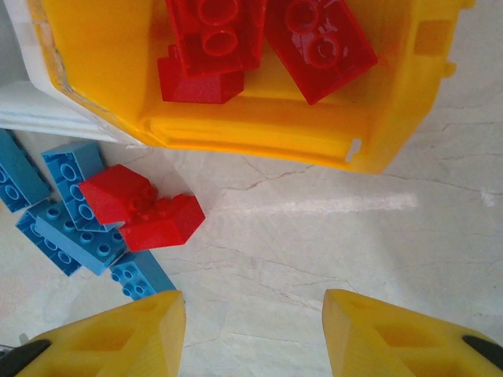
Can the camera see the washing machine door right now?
no
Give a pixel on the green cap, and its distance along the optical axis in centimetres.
I can't see the green cap here.
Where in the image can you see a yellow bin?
(x=259, y=133)
